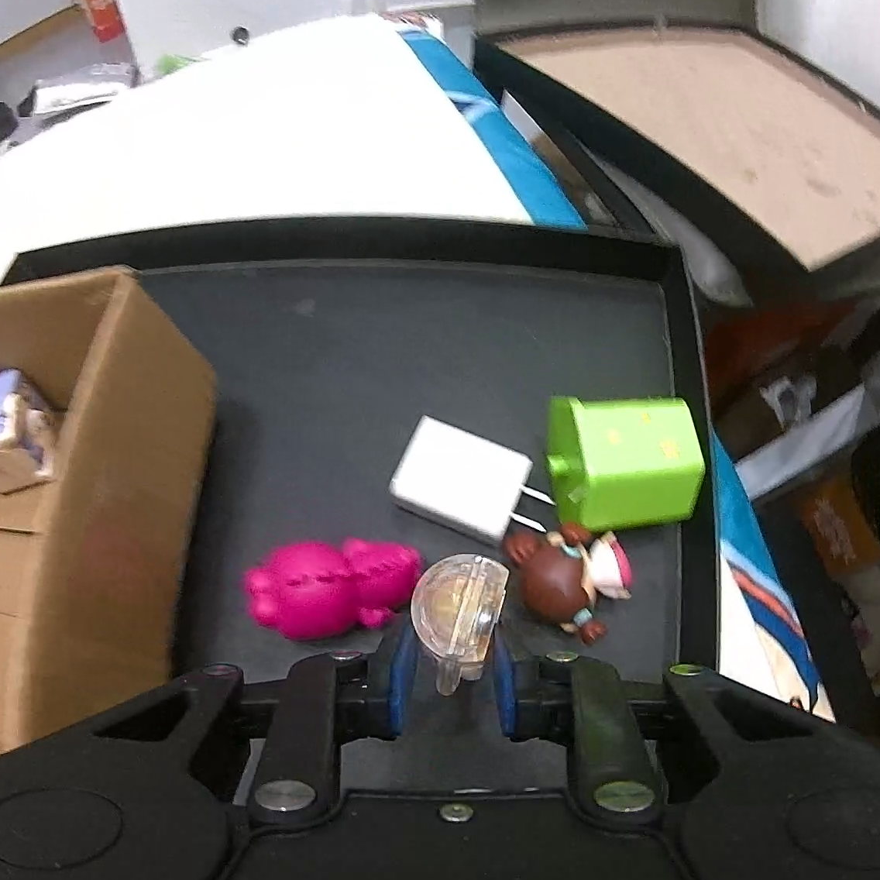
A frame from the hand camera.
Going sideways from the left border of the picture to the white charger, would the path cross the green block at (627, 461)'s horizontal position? no
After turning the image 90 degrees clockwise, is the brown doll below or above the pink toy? below
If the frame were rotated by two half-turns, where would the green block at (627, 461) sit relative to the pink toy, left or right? right
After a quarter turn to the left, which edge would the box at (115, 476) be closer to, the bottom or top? bottom
